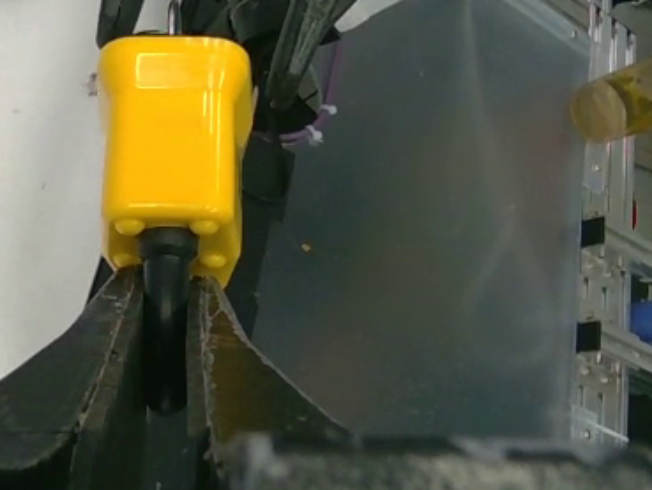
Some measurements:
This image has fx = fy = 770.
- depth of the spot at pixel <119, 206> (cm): 12
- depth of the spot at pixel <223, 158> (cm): 13
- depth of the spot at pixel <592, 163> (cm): 92
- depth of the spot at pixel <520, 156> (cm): 86
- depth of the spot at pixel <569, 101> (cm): 94
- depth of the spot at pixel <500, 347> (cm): 78
